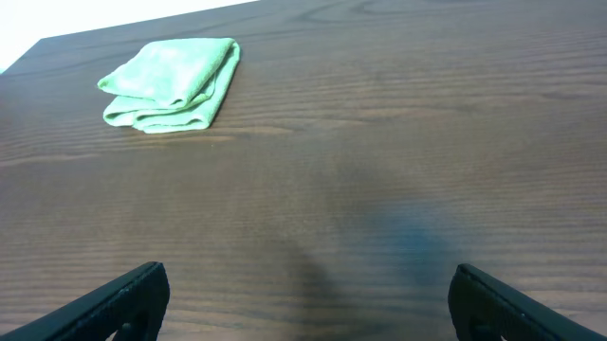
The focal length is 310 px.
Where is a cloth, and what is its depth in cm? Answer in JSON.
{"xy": [169, 84], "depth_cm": 34.0}
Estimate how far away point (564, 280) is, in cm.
18.7
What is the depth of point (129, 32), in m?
0.539
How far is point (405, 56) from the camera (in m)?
0.360
